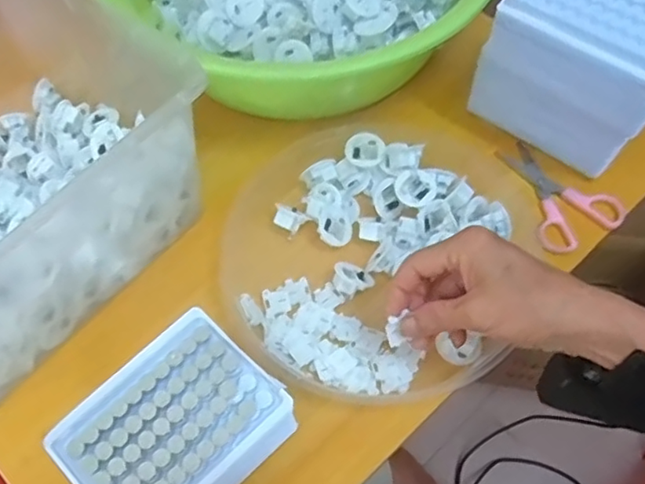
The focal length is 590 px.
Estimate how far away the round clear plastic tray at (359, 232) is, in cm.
46.7
